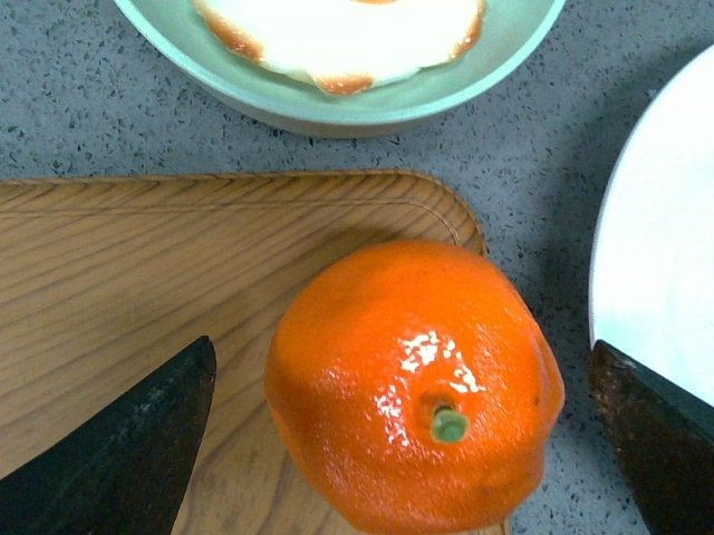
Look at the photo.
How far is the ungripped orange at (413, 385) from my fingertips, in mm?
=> 12 mm away.
